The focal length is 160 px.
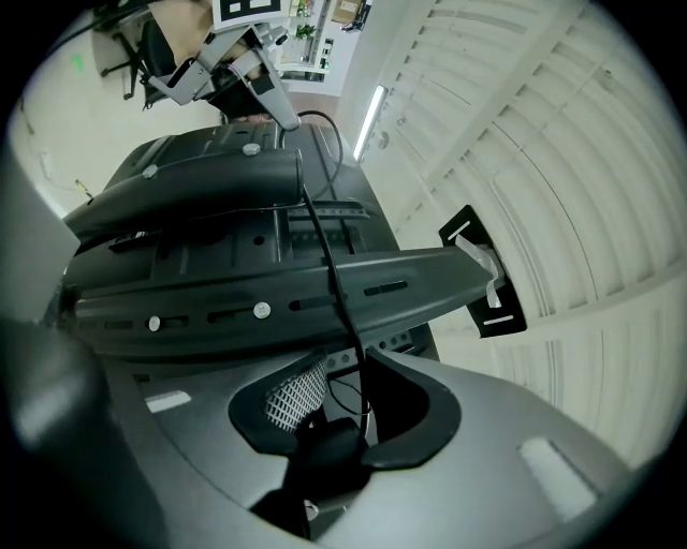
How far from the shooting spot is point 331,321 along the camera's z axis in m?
0.117

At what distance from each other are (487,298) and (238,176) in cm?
30.9

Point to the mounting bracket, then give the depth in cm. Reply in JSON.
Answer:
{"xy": [268, 284], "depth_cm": 11.3}

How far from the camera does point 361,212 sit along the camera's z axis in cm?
25.4

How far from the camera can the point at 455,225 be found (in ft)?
0.998

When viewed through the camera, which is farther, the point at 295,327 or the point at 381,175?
the point at 381,175

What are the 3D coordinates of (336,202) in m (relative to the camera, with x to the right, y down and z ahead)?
(-0.013, -0.107, 0.240)

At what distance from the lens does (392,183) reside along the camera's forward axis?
5.915 feet

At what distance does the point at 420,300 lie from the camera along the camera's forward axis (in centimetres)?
13.8

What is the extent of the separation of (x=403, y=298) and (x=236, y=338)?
0.439 ft

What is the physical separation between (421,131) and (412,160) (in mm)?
339

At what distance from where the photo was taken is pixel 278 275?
118 millimetres

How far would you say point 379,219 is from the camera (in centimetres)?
34.0

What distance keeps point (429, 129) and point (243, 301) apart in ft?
6.759

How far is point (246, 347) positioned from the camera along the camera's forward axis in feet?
0.324

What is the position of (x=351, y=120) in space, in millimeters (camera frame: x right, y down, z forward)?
(118, -2608, 2208)

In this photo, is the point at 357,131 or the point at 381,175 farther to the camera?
the point at 357,131

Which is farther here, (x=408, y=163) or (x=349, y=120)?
(x=349, y=120)
